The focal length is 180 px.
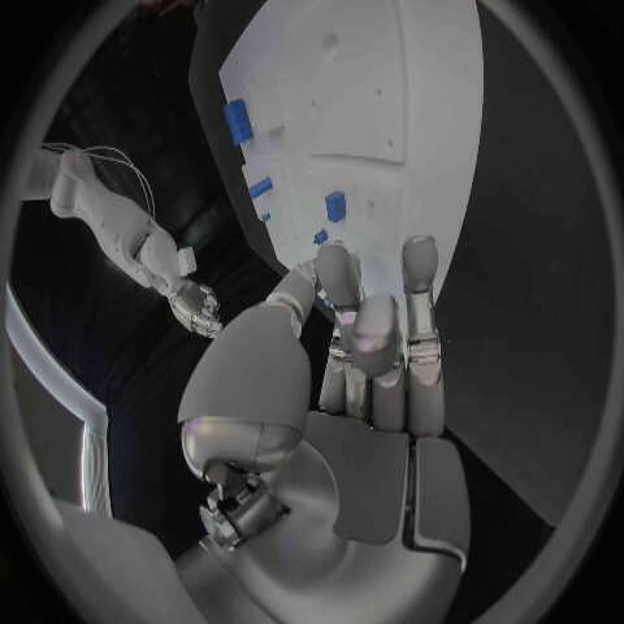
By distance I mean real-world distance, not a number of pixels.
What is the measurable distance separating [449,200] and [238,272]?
4.264 feet

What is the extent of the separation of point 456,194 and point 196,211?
47.77 inches

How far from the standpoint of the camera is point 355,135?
12.0 cm

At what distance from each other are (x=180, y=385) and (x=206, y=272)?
2.152 feet

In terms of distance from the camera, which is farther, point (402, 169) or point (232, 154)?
point (232, 154)

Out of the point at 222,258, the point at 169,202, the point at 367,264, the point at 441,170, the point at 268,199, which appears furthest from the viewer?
the point at 222,258

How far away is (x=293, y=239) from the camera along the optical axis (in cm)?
31.5

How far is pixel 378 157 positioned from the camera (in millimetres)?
118

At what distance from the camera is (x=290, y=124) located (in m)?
0.160

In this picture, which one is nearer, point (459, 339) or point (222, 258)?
point (459, 339)

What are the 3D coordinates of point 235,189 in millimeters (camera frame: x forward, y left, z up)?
(422, 224, 275)

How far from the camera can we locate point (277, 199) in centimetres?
25.5

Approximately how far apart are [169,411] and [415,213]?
1.188 metres

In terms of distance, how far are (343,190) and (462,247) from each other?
116 mm

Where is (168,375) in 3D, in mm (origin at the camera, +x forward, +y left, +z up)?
(860, 925, -313)

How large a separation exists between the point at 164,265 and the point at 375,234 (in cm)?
38.2

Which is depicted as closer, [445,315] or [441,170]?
[441,170]

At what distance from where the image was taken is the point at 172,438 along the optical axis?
642mm

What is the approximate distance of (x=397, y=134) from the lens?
0.096m

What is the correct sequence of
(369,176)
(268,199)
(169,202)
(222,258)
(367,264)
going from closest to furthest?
(369,176), (367,264), (268,199), (169,202), (222,258)

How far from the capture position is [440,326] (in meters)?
0.166

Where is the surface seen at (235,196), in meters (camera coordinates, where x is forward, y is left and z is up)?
(0.455, 0.238, 0.275)

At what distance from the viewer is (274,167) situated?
214 mm
